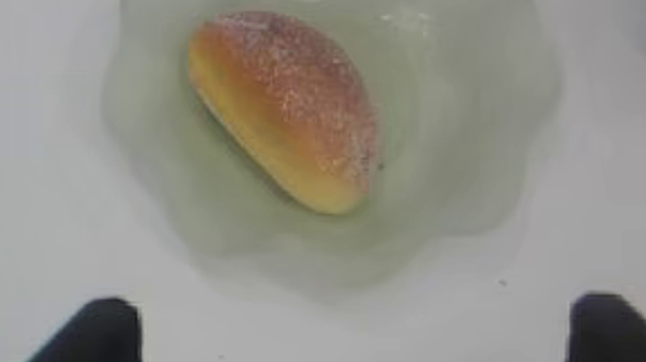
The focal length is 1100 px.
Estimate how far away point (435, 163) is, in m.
0.561
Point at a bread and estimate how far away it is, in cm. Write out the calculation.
Pixel: (280, 86)
Opposite edges: (215, 21), (371, 177)
Span in pixels = √((371 − 215)² + (177 − 21)²) = 221 px
Physical span ≈ 10.7 cm
Depth = focal length × physical span / span in pixels = 1100 × 10.7 / 221 = 53.3 cm
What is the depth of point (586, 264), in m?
0.554
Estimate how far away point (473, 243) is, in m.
0.555
